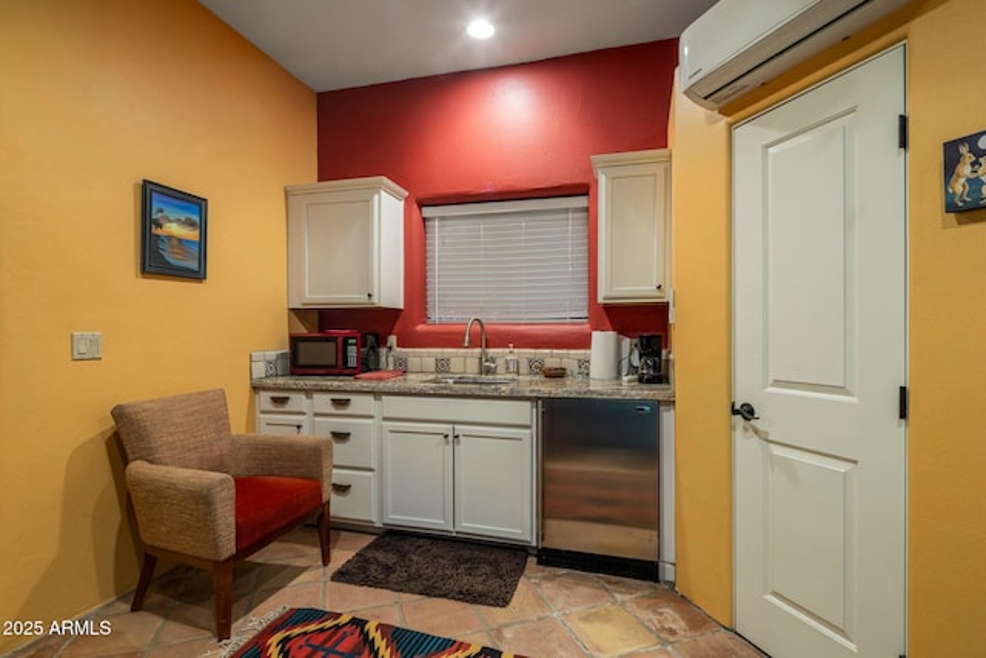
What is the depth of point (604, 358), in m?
2.746
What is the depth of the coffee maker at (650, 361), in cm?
260.7
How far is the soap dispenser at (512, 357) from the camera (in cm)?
305.5
